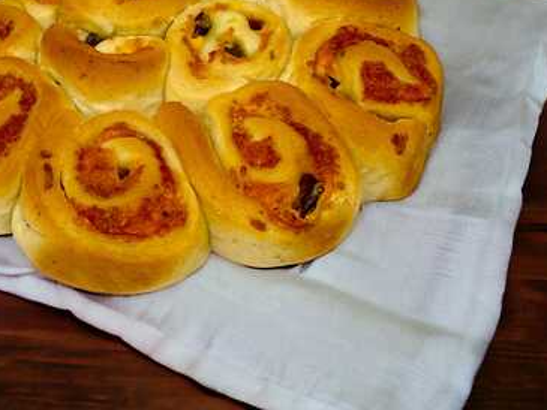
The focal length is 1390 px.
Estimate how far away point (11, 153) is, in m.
0.628
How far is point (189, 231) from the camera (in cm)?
60.1
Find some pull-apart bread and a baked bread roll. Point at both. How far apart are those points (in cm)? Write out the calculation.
Pull-apart bread: pixel (176, 96), depth ≈ 66.0 cm
Baked bread roll: pixel (267, 174), depth ≈ 61.4 cm
Offset across the image ≈ 5.3 cm
Depth offset = 66.0 − 61.4 = 4.6 cm
Total distance = √(offset across the image² + depth offset²) = √(5.3² + 4.6²) = 7.0 cm
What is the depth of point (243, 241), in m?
0.606
